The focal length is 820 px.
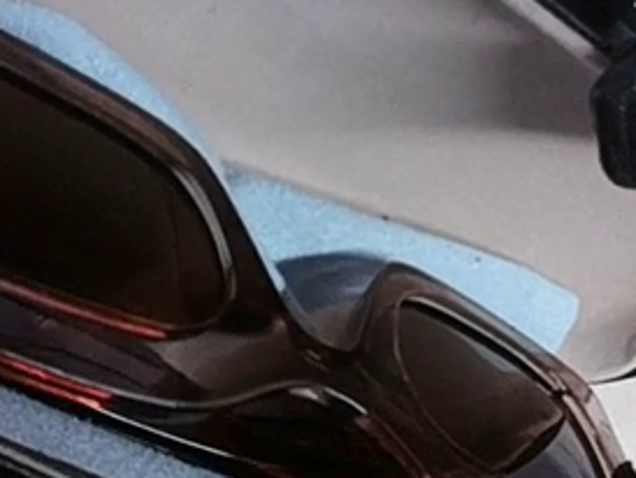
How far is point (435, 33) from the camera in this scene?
0.102 m

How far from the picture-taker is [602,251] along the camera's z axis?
0.128m

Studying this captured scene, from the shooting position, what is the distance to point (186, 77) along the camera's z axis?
0.355ft

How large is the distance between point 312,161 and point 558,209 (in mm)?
39

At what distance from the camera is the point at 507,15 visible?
0.098 meters

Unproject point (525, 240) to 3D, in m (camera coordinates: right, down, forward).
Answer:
(0.033, 0.001, 0.127)

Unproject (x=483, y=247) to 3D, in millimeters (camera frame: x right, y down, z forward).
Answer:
(26, 2, 128)

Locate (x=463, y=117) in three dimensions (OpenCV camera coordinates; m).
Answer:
(0.020, -0.017, 0.111)

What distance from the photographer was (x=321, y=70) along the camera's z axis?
106mm

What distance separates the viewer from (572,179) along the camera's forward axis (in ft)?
0.386

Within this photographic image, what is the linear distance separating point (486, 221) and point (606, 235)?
2.0 cm

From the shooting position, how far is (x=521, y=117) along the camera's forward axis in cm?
11.0

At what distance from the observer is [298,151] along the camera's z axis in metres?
0.116

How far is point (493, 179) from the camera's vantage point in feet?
0.389
